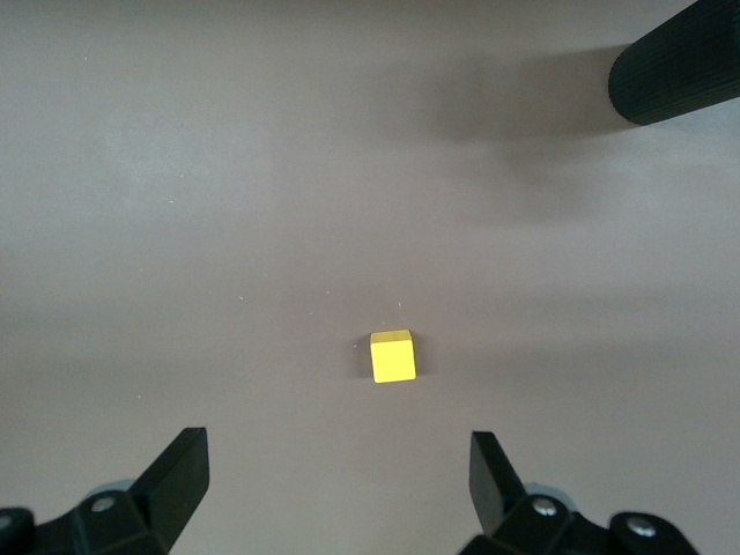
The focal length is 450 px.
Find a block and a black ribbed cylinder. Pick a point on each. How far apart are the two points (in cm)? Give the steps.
Block: pixel (392, 355), depth: about 52.5 cm
Black ribbed cylinder: pixel (675, 68), depth: about 40.4 cm
Gap across the image: about 37.8 cm
Depth gap = 52.5 - 40.4 = 12.1 cm
Straight-line distance = sqrt(gap across the image^2 + depth gap^2) = sqrt(37.8^2 + 12.1^2) = 39.7 cm
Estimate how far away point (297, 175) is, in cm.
54.3
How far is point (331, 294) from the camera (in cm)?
56.7
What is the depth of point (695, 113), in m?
0.53
